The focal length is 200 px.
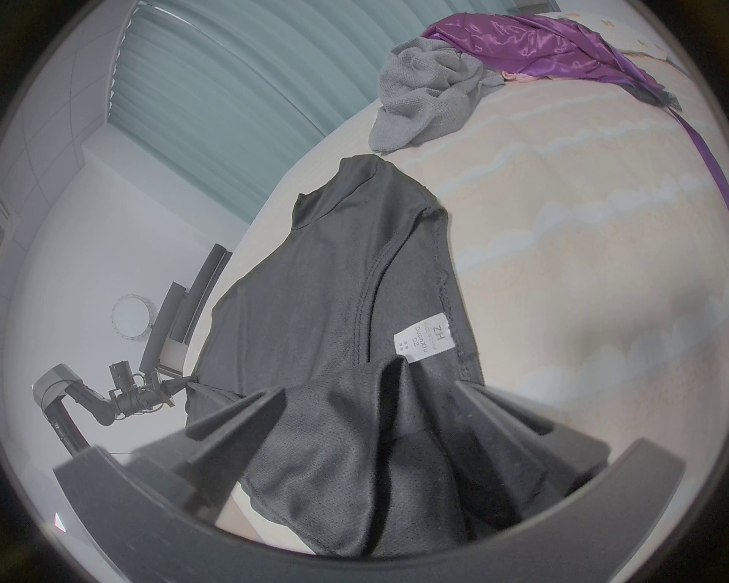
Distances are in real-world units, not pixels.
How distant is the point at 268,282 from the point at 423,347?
268 mm

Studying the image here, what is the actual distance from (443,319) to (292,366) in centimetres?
13.1

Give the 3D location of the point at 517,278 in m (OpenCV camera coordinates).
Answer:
(0.078, -0.007, 0.084)

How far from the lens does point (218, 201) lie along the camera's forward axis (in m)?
2.07

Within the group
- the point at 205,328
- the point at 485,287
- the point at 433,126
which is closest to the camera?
the point at 485,287

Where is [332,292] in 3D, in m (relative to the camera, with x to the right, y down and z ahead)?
(-0.027, 0.001, 0.170)

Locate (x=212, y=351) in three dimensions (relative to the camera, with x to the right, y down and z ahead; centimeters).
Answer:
(-33.6, 13.2, 35.9)

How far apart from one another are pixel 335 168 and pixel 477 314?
0.42m

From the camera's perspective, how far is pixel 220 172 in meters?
1.68

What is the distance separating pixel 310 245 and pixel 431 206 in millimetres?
166

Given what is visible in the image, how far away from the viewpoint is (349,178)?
24.7 centimetres

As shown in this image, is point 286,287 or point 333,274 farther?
point 286,287

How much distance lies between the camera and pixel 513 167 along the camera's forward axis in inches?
4.26

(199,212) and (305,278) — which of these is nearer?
(305,278)

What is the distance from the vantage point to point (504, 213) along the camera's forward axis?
0.10 metres

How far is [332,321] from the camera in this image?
0.501 ft

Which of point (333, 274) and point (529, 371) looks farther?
point (333, 274)

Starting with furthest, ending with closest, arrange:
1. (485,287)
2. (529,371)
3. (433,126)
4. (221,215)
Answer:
(221,215)
(433,126)
(485,287)
(529,371)

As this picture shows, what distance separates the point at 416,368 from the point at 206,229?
2713 millimetres

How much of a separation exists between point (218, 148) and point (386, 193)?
7.776 ft

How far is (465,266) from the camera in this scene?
0.11 m

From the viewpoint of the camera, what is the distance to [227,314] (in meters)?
0.40

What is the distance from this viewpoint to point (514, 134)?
0.388 ft
